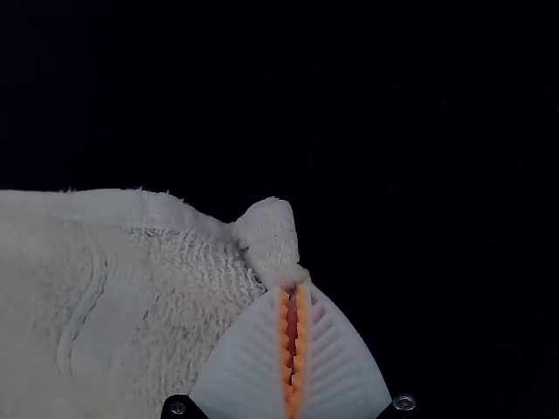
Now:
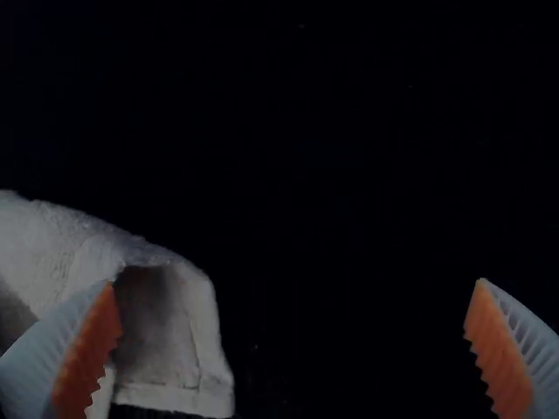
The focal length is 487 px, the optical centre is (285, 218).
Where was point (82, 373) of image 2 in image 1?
on the gripper
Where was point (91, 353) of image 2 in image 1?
on the gripper
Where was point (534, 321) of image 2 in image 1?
on the gripper
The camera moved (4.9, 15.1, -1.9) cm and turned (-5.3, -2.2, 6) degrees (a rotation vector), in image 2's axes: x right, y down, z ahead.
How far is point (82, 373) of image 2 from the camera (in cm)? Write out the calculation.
Same point in image 1: it moves with the camera, so can't triangulate
Depth by eye ≈ 8.9 cm
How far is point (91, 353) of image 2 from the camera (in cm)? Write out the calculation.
Same point in image 1: it moves with the camera, so can't triangulate
Depth by eye ≈ 9.5 cm
